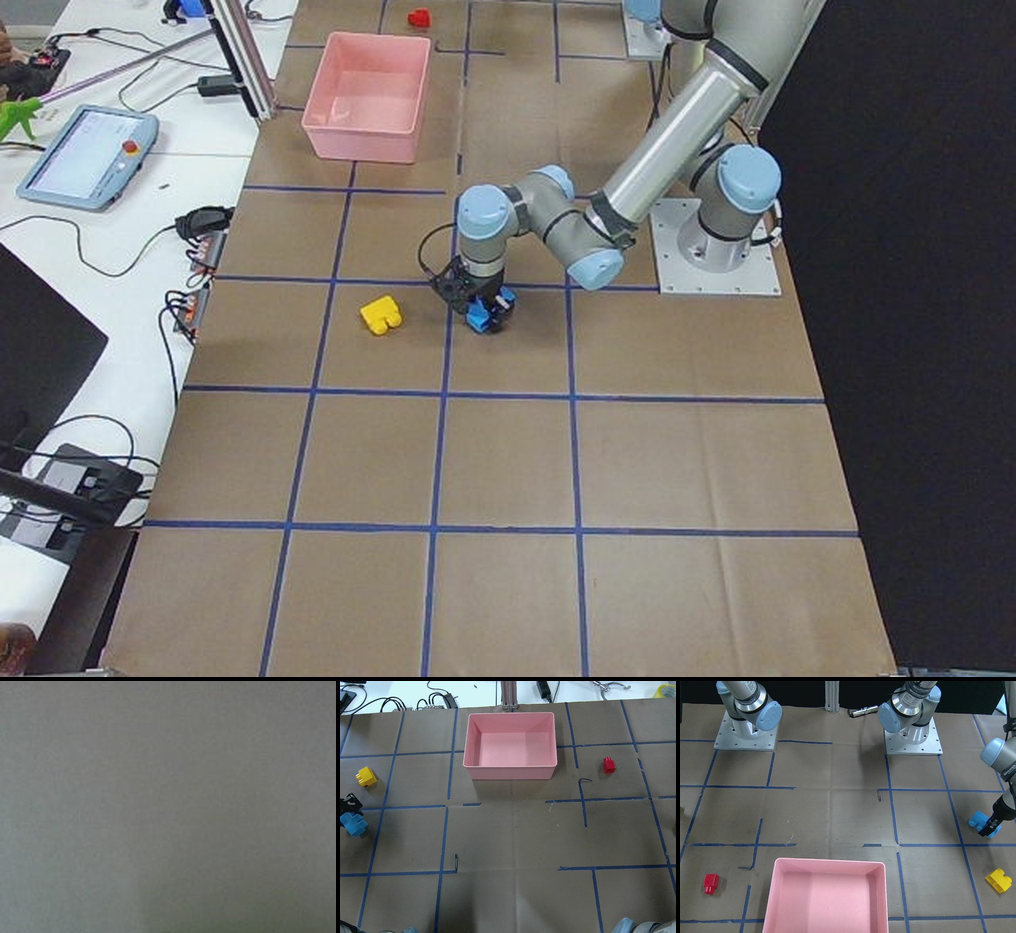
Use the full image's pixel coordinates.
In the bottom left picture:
Seen from the camera, the point at (x=213, y=905) lies at a depth of 14.0 centimetres.
Between the point at (x=244, y=682) and the point at (x=219, y=923), the distance is 5.8 centimetres.
The 3D distance between the point at (x=213, y=905) and the point at (x=11, y=777) comes to 5.6 centimetres.
